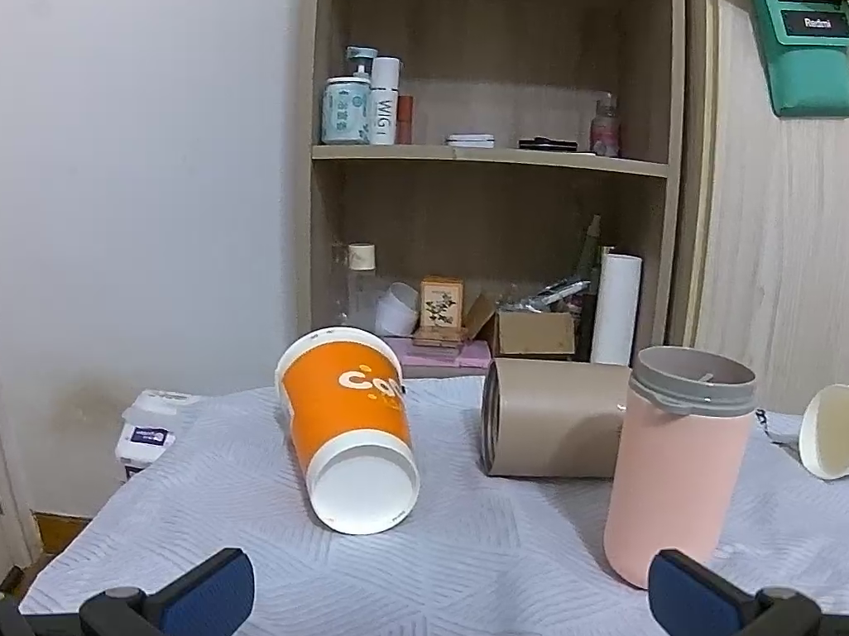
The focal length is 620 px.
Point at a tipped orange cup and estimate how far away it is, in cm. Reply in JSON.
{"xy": [355, 430], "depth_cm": 32.3}
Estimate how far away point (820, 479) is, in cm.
41.2
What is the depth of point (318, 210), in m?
0.794
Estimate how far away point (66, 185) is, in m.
1.048
